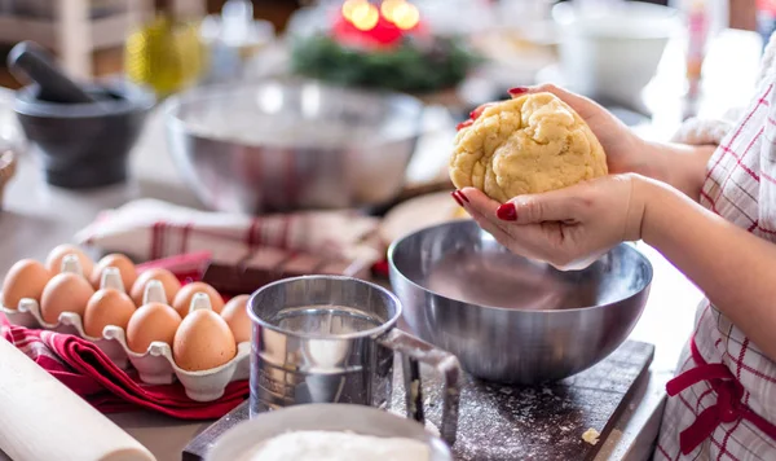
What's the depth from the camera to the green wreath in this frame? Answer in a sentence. The green wreath is at a depth of 7 feet.
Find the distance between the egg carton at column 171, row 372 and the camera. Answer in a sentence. The camera sees the egg carton at column 171, row 372 at a depth of 4 feet.
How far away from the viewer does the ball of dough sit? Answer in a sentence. Looking through the camera, the ball of dough is about 4 feet away.
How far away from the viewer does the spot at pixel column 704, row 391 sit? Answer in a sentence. From where the picture was taken, the spot at pixel column 704, row 391 is about 4 feet away.
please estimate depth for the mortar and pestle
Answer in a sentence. The mortar and pestle sits 5 feet from the camera.
